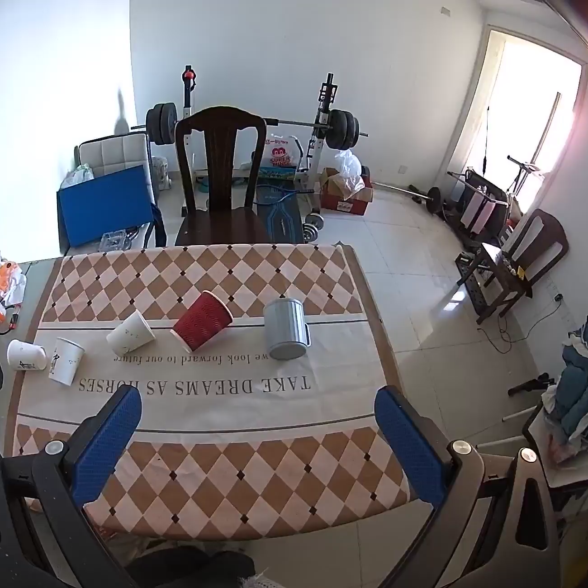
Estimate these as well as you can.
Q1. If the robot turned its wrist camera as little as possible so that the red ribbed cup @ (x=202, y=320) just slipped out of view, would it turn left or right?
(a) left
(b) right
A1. b

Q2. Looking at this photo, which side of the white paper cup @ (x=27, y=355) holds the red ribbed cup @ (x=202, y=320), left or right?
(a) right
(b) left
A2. a

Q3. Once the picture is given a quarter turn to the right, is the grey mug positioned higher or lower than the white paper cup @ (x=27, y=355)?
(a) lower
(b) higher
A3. a

